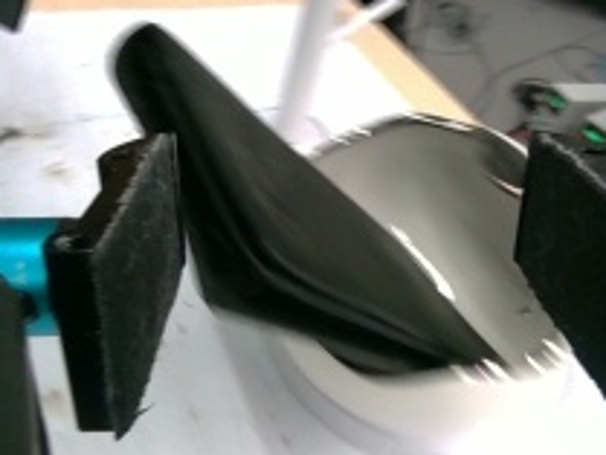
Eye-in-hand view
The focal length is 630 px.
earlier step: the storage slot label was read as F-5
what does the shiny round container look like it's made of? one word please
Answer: metal
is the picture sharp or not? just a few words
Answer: rather blurry, with motion blur
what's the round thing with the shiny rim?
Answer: a pot or bowl
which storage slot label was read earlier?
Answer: the storage slot label was F-5.
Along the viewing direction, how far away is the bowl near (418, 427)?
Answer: 270 millimetres
